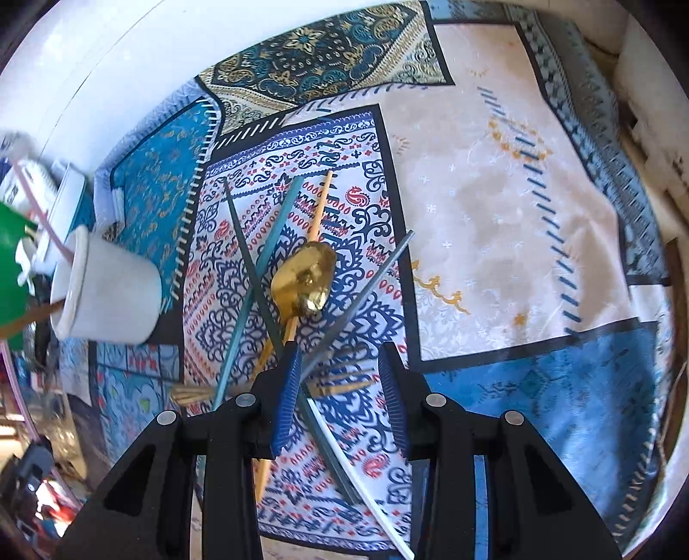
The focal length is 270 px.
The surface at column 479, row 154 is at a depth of 14.9cm.
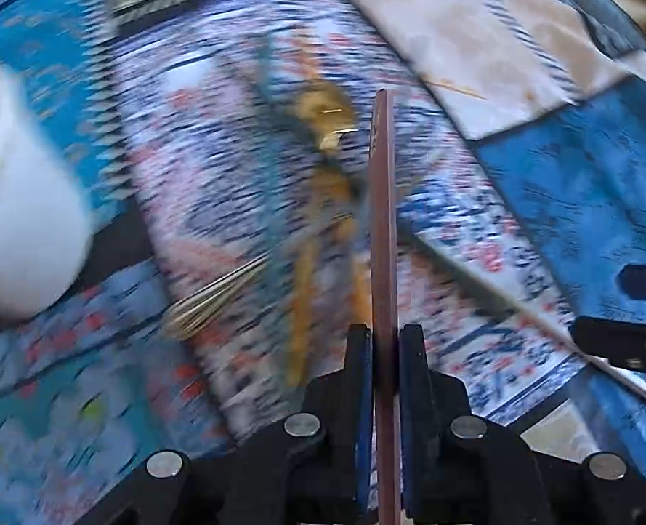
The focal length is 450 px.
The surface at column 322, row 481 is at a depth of 7.4cm.
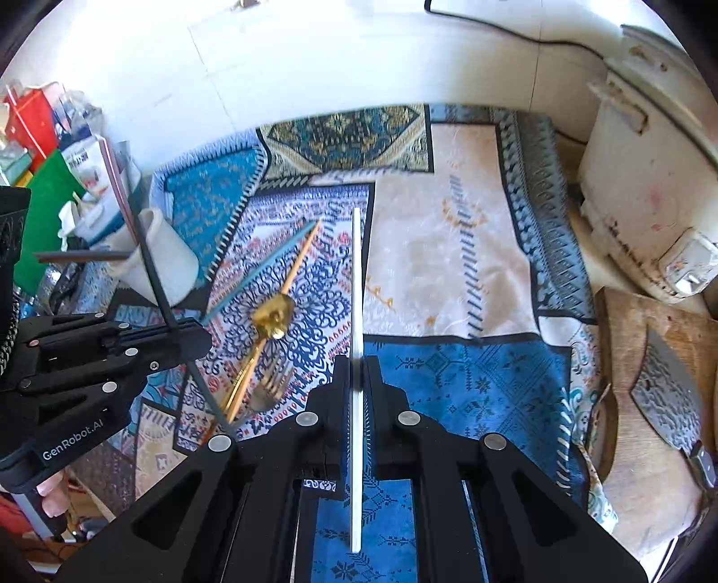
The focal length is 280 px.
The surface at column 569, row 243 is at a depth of 24.2cm.
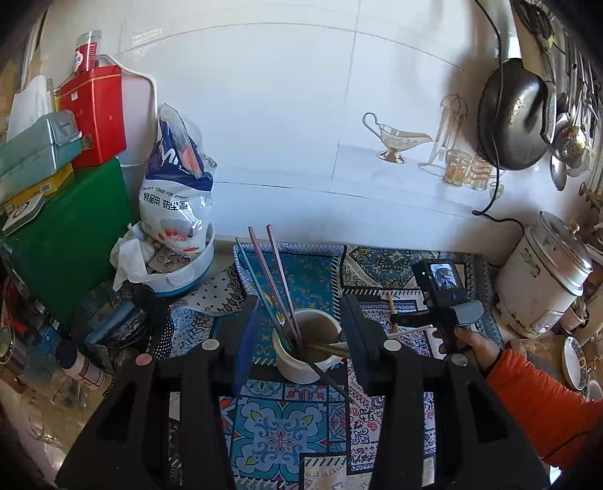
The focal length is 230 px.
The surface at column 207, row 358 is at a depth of 7.0cm.
